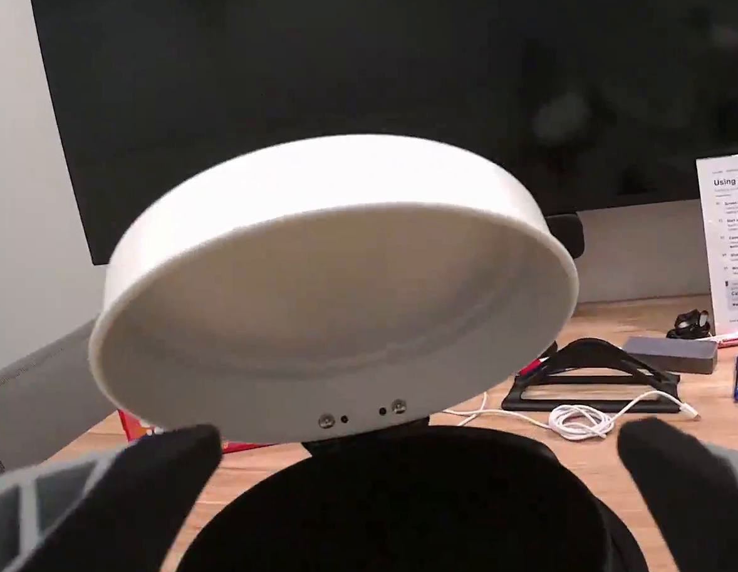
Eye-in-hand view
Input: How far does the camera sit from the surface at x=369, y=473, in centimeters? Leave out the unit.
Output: 26.0
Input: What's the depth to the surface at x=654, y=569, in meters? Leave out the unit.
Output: 0.473
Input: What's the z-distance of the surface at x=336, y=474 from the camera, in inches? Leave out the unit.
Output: 10.2
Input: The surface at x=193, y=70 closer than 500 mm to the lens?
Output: No.
